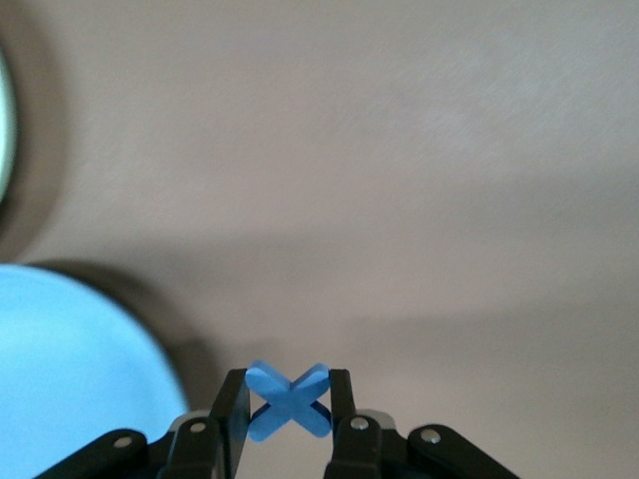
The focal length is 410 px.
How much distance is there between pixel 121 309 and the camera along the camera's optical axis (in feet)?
0.766

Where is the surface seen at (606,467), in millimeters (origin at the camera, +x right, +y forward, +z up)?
(170, 240, -135)

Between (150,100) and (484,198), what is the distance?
0.189 metres

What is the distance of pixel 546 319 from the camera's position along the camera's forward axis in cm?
22.9

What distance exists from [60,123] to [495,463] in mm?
253

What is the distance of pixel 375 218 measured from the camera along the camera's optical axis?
0.225 m

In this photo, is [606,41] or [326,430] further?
[606,41]

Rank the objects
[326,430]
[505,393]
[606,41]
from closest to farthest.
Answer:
[326,430] < [606,41] < [505,393]

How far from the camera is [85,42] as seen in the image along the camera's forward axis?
217mm

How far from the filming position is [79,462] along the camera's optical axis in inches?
3.88

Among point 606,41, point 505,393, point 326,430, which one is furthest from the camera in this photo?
point 505,393

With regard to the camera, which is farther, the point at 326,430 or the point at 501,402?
the point at 501,402

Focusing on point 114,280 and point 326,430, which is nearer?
point 326,430

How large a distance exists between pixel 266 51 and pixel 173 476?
197 mm

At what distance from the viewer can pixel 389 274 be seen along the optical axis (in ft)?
0.751

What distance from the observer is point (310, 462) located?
246 mm

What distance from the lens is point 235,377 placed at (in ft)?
0.487

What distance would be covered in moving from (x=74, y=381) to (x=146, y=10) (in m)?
0.214

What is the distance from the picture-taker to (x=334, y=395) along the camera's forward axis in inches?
5.33

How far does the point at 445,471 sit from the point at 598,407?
197 mm

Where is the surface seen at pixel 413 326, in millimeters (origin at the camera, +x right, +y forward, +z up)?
(54, 232, -50)

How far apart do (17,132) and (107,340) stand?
0.126 m

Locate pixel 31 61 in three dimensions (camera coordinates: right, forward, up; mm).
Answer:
(-157, 218, 96)
